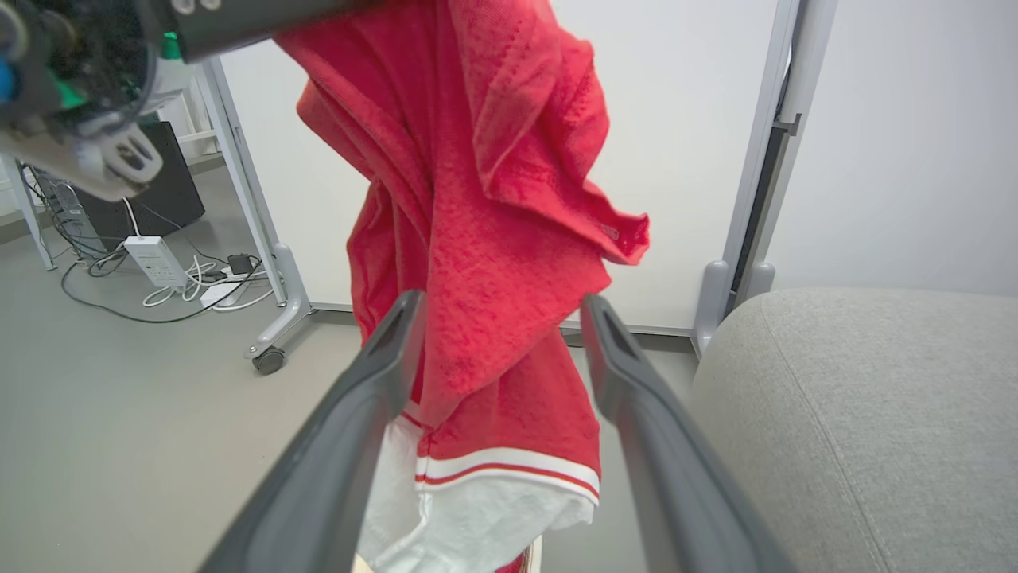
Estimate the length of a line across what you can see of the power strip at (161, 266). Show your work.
Physical span ≈ 19.0 cm
Edges: (139, 236), (177, 287)
Span in the image = √((177 − 139)² + (287 − 236)²) = 64 px
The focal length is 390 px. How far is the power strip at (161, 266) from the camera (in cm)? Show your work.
Depth = focal length × physical span / span in the image = 390 × 19.0 / 64 = 115.8 cm
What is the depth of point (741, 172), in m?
0.64
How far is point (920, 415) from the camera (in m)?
0.26
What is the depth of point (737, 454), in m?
0.36
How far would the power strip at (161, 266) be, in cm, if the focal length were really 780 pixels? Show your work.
Depth = focal length × physical span / span in the image = 780 × 19.0 / 64 = 231.6 cm
